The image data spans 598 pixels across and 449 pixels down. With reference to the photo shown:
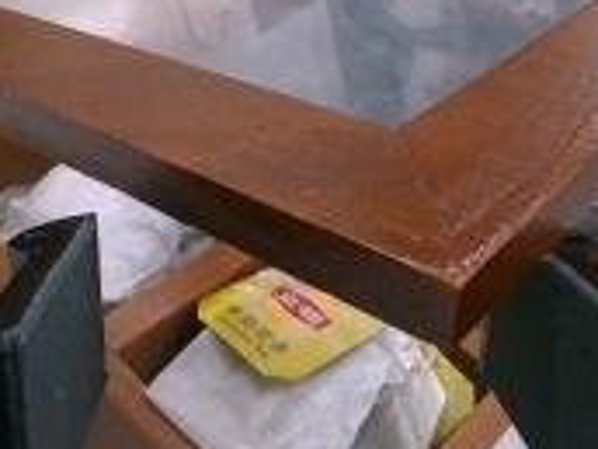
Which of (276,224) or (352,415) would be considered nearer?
(276,224)

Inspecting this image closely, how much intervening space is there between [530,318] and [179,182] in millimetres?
45

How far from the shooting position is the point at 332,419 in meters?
0.138

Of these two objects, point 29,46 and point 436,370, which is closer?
point 29,46

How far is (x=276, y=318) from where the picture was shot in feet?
0.498

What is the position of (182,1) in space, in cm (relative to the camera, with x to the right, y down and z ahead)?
(-2.6, -4.8, 16.5)

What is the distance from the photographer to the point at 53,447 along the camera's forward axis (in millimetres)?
78

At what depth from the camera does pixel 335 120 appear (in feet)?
0.304

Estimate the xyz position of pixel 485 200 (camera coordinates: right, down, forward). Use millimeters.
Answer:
(19, -2, 80)

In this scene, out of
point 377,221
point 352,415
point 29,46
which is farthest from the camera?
point 352,415

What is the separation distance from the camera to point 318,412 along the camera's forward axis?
5.43 inches

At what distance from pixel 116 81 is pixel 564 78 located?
59mm

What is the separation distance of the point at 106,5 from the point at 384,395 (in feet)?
0.333

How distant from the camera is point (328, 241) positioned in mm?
76

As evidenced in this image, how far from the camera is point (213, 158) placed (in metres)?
0.084

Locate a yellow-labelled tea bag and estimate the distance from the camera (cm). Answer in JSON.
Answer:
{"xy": [286, 321], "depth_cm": 15.2}

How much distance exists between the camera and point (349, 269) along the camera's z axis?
0.250 ft

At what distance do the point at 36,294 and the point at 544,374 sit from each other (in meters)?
0.059
